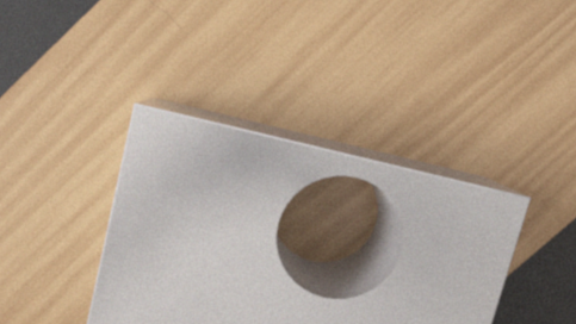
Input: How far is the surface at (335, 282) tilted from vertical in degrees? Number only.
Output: 0
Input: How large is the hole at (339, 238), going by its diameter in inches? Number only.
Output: 2
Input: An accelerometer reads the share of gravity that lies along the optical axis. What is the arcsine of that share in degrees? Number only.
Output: 79
